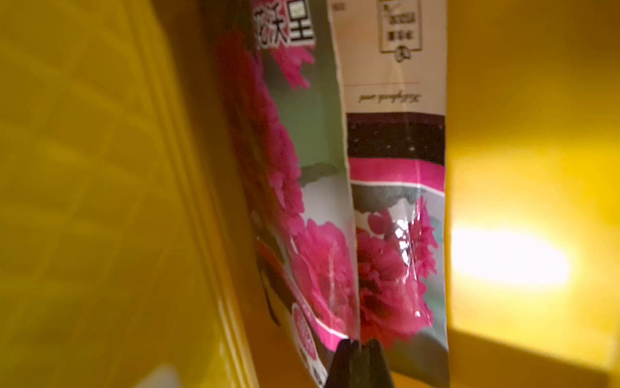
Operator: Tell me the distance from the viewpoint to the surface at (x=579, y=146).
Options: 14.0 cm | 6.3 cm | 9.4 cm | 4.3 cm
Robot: 9.4 cm
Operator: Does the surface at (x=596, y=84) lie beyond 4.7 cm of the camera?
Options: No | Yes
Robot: Yes
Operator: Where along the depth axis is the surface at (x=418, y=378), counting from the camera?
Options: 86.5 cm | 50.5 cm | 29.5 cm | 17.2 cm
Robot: 17.2 cm
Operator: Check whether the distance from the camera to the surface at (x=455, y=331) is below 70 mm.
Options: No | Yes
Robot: No
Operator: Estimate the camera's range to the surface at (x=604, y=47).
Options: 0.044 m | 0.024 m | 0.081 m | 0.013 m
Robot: 0.081 m
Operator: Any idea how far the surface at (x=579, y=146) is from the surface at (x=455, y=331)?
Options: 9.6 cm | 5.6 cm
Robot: 9.6 cm
